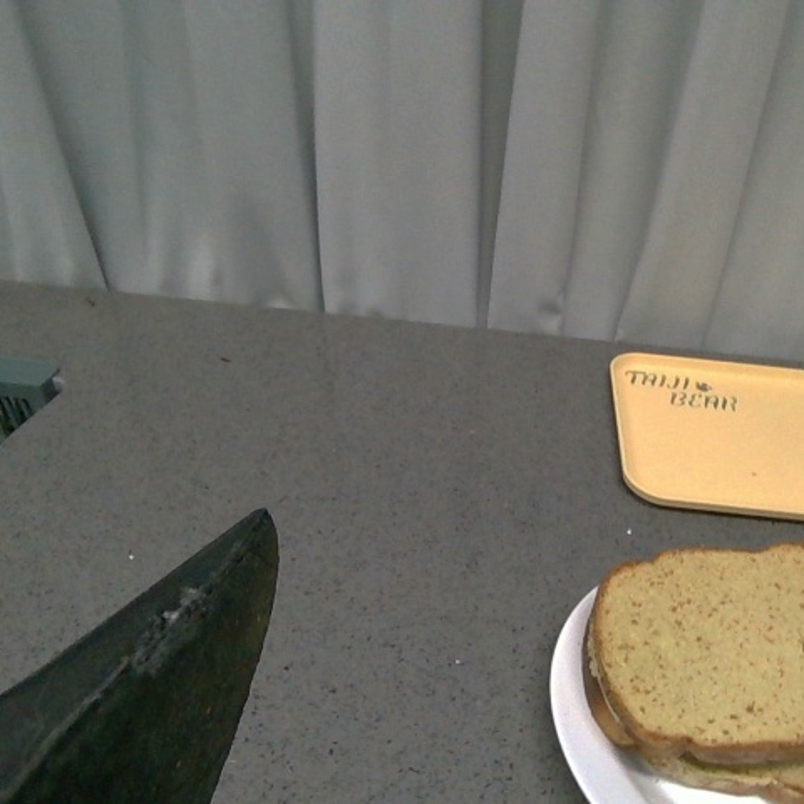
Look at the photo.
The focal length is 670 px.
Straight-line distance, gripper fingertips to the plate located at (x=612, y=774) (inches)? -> Measured from the fingertips, the plate located at (x=612, y=774) is 10.5 in away.
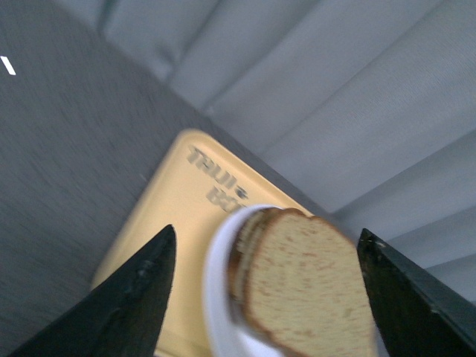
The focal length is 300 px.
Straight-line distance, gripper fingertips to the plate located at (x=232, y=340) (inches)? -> Measured from the fingertips, the plate located at (x=232, y=340) is 6.2 in away.
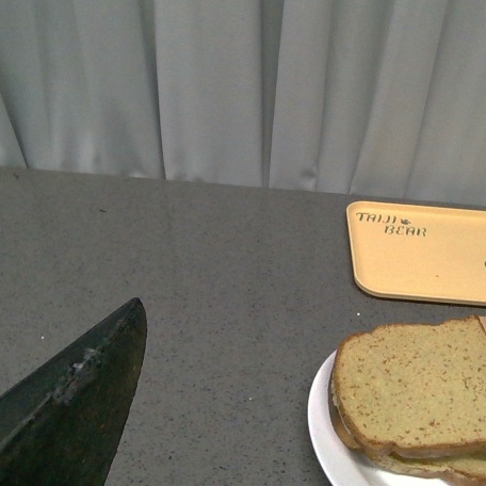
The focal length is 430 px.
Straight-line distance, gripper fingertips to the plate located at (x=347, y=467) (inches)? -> Measured from the fingertips, the plate located at (x=347, y=467) is 10.6 in away.
